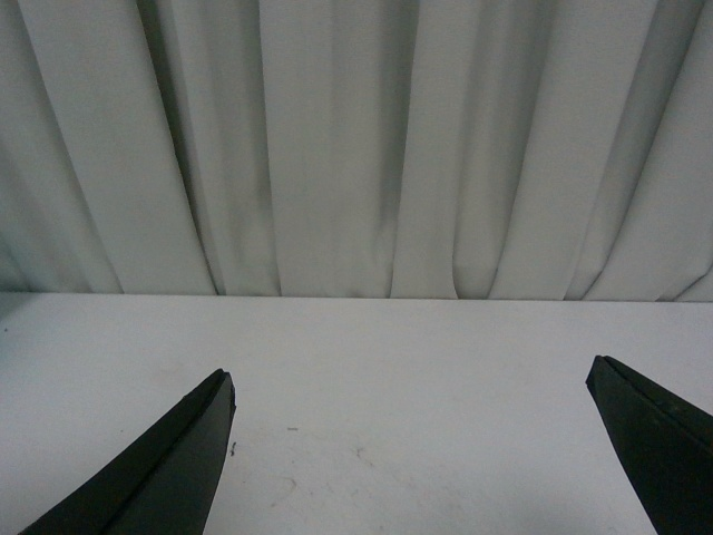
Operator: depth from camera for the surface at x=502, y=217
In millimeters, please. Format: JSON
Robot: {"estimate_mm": 524}
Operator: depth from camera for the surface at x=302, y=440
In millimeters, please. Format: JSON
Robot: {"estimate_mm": 405}
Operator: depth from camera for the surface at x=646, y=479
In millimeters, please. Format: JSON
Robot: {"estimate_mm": 82}
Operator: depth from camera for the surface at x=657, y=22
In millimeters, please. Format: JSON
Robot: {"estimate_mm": 398}
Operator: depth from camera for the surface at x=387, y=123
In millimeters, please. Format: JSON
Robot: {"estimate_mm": 468}
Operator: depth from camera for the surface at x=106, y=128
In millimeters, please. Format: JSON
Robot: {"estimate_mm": 470}
